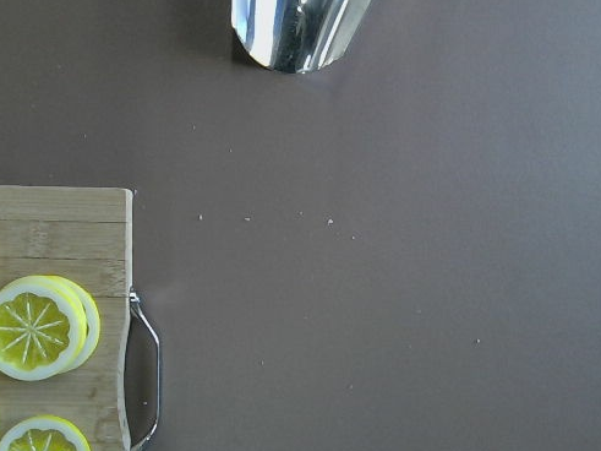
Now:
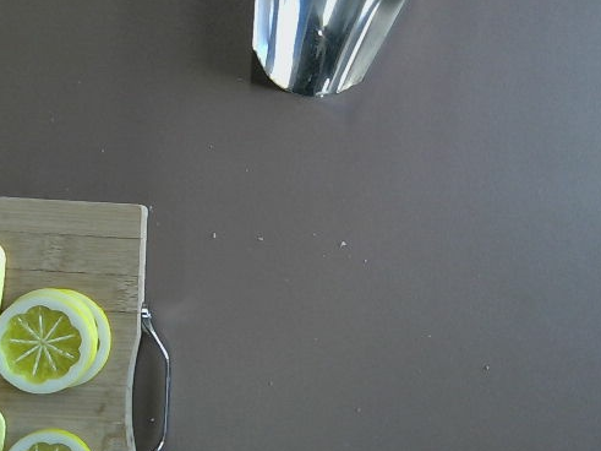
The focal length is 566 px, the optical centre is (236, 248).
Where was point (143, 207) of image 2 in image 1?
[128, 191]
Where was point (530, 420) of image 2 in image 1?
[522, 392]
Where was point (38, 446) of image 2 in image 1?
[31, 433]
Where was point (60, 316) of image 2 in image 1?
[48, 303]
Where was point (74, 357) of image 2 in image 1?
[63, 343]
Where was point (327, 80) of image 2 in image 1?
[308, 56]
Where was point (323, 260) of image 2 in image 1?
[310, 238]
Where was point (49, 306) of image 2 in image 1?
[36, 293]
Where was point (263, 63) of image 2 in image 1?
[243, 41]
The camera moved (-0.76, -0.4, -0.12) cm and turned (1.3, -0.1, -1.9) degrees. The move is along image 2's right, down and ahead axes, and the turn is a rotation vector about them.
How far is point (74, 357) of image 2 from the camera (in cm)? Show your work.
In image 1: (63, 343)
Lens distortion: small
Corrected for the turn = (63, 343) rotated by (-1.3, 0.1, 1.9) degrees = (60, 350)
Shift in x = 60 - 74 = -14 px
Pixels from centre = 60 - 236 = -176 px
Depth = (focal length × move right - pixels from centre × move ahead) / shift = (566 × (-0.76) - (-176) × (-0.12)) / (-14) = (-430.16 - 21.12) / (-14) = -451.28 / (-14) = 32.2 cm
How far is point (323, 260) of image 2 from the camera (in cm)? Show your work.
In image 1: (310, 238)
Lens distortion: small
Corrected for the turn = (310, 238) rotated by (-1.3, 0.1, 1.9) degrees = (311, 253)
Shift in x = 311 - 323 = -12 px
Pixels from centre = 311 - 236 = 75 px
Depth = (focal length × move right - pixels from centre × move ahead) / shift = (566 × (-0.76) - 75 × (-0.12)) / (-12) = (-430.16 - (-9)) / (-12) = -421.16 / (-12) = 35.1 cm
